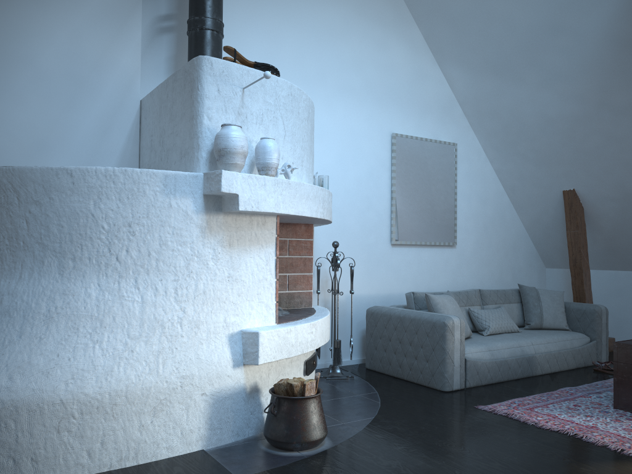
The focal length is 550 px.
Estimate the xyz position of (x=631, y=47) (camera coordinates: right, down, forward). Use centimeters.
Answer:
(273, -164, 473)

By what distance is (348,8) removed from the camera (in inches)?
220

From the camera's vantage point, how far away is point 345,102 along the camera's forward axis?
18.2 feet

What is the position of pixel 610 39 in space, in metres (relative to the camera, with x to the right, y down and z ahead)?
(2.59, -1.73, 4.81)

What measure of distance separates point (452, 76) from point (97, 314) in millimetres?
4831

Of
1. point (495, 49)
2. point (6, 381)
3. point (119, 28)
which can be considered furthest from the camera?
point (495, 49)

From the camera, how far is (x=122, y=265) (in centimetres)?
304

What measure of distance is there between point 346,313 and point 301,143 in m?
2.16

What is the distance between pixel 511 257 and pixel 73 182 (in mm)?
5470

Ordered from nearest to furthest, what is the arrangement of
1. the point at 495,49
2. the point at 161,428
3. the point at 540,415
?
1. the point at 161,428
2. the point at 540,415
3. the point at 495,49

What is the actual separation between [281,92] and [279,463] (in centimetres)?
232

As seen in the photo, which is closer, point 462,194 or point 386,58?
point 386,58

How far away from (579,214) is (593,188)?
35 centimetres

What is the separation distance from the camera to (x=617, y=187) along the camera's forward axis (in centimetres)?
573

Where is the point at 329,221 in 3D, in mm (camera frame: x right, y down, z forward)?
(102, -121, 4196)

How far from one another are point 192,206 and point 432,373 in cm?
253

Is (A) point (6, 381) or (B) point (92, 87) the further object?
(B) point (92, 87)

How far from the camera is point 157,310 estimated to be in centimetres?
305

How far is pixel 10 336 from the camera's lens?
9.18 feet

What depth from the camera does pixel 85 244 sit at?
3.01 m

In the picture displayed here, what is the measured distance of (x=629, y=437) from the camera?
3.39 metres

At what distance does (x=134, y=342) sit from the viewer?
9.69 ft

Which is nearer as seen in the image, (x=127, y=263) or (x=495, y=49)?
(x=127, y=263)
